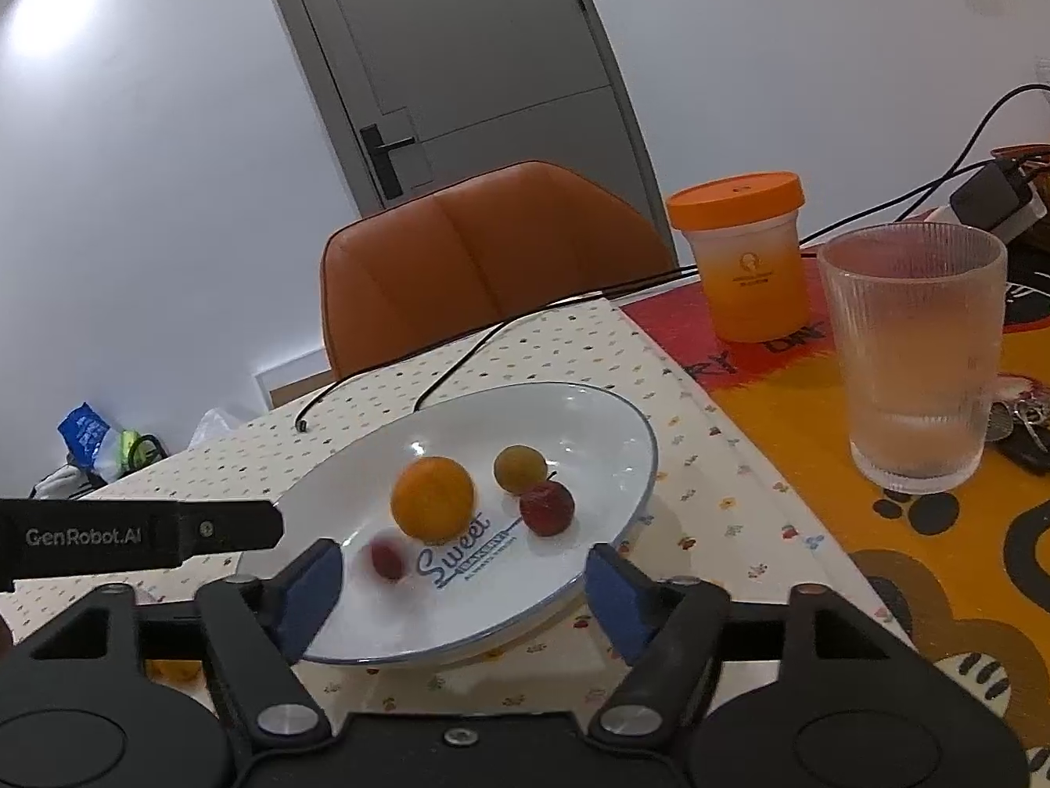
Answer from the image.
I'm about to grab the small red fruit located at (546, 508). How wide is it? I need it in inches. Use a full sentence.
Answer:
The real width of the small red fruit located at (546, 508) is roughly 1.0 in.
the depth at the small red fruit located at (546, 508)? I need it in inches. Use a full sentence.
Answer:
The small red fruit located at (546, 508) lies at roughly 10.1 in from the camera.
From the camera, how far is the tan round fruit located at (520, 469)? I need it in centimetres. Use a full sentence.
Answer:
From the viewpoint of this photo, the tan round fruit located at (520, 469) is 29.0 cm away.
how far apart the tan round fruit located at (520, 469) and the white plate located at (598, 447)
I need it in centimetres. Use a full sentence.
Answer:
The 3D distance between the tan round fruit located at (520, 469) and the white plate located at (598, 447) comes to 4.0 cm.
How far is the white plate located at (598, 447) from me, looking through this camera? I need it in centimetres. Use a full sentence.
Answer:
The camera is separated from the white plate located at (598, 447) by 28.1 cm.
